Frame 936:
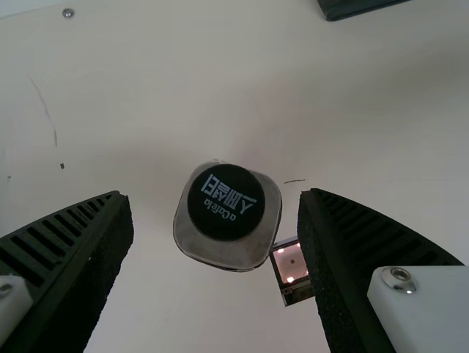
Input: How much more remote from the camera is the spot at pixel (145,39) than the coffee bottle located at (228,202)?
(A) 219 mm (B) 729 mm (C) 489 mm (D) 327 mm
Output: A
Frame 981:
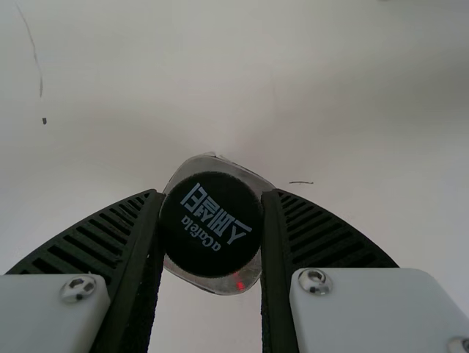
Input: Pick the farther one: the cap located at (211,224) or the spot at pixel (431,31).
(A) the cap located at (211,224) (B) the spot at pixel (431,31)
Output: B
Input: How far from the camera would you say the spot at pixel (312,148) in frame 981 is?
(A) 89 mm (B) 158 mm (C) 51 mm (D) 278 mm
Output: D
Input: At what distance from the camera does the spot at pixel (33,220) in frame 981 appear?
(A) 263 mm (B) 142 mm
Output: A
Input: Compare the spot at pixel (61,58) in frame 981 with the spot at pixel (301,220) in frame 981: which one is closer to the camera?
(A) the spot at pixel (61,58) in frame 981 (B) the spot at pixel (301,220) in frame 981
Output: B
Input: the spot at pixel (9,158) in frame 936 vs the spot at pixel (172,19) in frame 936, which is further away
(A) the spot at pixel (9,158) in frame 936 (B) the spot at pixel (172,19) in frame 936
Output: B
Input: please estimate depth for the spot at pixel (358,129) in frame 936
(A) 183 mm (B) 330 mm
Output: B
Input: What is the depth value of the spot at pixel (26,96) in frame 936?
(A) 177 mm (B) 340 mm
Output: B
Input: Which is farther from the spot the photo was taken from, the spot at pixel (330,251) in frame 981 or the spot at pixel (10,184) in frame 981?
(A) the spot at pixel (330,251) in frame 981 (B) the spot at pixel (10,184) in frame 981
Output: B
